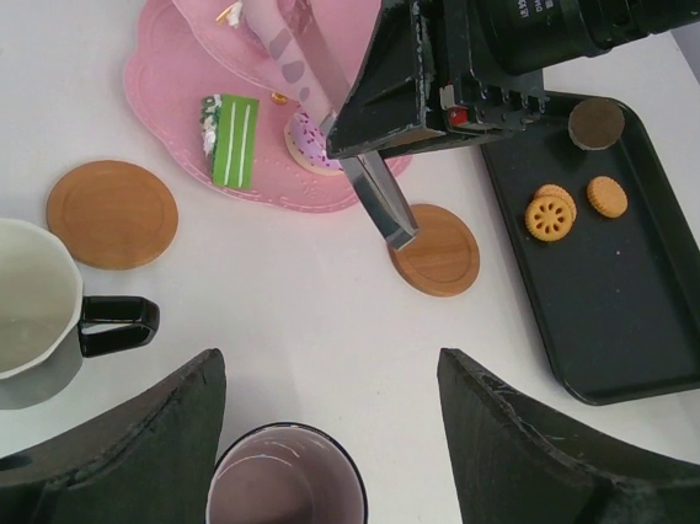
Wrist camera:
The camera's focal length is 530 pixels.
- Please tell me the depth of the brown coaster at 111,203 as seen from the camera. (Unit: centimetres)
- The brown coaster at 111,203 sits about 39.1 cm away.
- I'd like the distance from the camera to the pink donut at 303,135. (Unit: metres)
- Somewhere near 0.441 m.
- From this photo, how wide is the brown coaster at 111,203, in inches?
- I'd estimate 3.5 in.
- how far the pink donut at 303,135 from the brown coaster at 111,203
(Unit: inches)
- approx 6.4 in
